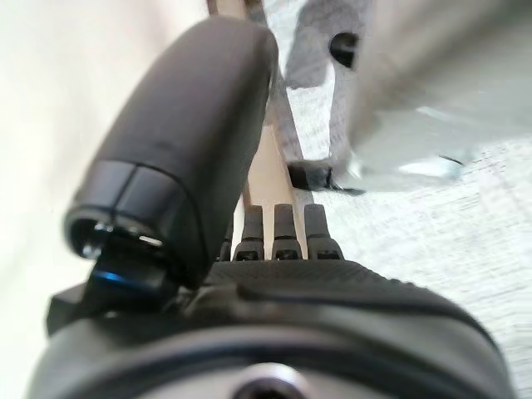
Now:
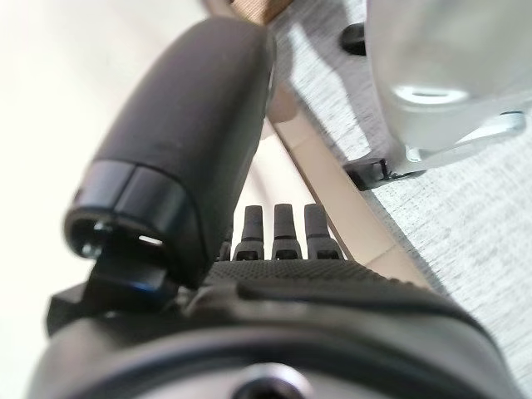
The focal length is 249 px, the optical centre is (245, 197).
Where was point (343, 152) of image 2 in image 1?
[301, 150]
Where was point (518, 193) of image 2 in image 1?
[433, 238]
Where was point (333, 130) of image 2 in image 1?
[299, 125]
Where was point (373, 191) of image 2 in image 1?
[313, 194]
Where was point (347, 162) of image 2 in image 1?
[302, 160]
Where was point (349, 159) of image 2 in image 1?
[304, 158]
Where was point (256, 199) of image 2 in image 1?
hidden
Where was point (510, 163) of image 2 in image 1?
[437, 210]
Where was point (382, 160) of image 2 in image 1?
[330, 169]
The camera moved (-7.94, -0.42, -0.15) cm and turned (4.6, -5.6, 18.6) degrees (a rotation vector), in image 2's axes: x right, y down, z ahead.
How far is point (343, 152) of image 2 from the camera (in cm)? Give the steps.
Same point in image 1: (301, 150)
Lens distortion: small
Without the rotation = (301, 150) rotated by (-4.6, 5.6, -18.6) degrees = (311, 150)
Shift in x = 311 - 343 = -32 px
Pixels from centre = 311 - 245 = 66 px
Depth = (focal length × move right - pixels from centre × move ahead) / shift = (249 × (-7.94) - 66 × (-0.15)) / (-32) = (-1977.06 - (-9.9)) / (-32) = -1967.16 / (-32) = 61.5 cm
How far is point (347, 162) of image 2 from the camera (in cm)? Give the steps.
Same point in image 1: (302, 160)
Lens distortion: small
Without the rotation = (302, 160) rotated by (-4.6, 5.6, -18.6) degrees = (315, 159)
Shift in x = 315 - 347 = -32 px
Pixels from centre = 315 - 245 = 70 px
Depth = (focal length × move right - pixels from centre × move ahead) / shift = (249 × (-7.94) - 70 × (-0.15)) / (-32) = (-1977.06 - (-10.5)) / (-32) = -1966.56 / (-32) = 61.5 cm
